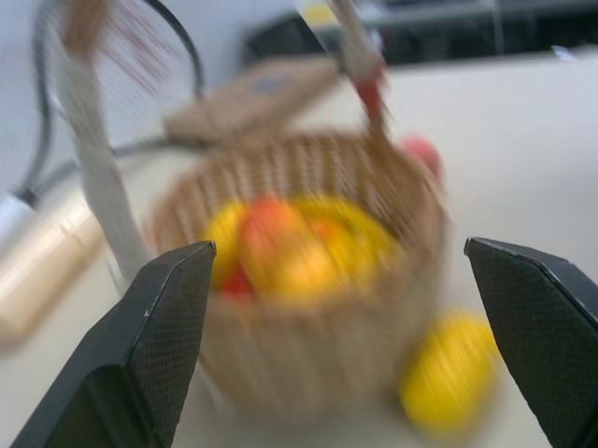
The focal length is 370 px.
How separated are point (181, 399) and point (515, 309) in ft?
0.237

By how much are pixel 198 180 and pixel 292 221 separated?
0.108 meters

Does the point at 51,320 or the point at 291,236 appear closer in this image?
the point at 291,236

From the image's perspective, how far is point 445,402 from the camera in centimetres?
19.0

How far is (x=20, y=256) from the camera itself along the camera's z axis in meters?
0.354

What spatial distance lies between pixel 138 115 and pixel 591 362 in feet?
2.299

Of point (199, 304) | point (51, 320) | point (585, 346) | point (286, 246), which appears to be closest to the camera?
point (585, 346)

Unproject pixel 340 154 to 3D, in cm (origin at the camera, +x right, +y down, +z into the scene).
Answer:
(3.6, -6.2, 32.4)

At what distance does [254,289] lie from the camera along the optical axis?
9.43 inches

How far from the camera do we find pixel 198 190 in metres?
0.313

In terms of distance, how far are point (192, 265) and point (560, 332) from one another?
75 mm

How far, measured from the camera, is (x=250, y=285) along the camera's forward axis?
246 millimetres

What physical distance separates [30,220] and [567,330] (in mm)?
463

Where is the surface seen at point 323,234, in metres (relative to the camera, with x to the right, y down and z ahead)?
(0.018, 0.007, 0.265)

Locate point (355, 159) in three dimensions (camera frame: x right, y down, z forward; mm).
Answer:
(48, -56, 312)

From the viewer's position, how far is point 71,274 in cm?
37.6

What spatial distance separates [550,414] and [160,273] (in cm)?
8.0

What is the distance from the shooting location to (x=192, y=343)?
3.12 inches

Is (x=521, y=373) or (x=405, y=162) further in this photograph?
(x=405, y=162)

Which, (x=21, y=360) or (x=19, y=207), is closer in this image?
(x=21, y=360)

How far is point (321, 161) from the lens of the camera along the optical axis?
33.4 centimetres

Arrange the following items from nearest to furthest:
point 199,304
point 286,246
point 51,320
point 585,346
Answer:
1. point 585,346
2. point 199,304
3. point 286,246
4. point 51,320

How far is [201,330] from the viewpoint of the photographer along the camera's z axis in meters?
0.086
